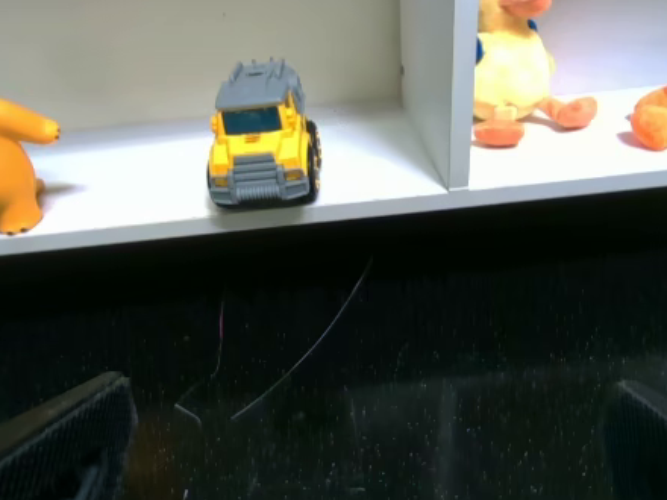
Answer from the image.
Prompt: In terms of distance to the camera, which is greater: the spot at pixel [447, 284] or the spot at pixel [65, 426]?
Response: The spot at pixel [447, 284].

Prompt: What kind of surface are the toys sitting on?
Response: A white shelf with a divider

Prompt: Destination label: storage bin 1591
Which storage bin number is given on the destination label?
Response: The label gives storage bin 1591.

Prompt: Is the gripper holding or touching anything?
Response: No, the gripper isn't holding or touching anything.

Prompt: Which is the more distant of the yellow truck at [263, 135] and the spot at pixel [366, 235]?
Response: The spot at pixel [366, 235].

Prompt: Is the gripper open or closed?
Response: The gripper is open, with its fingers far apart.

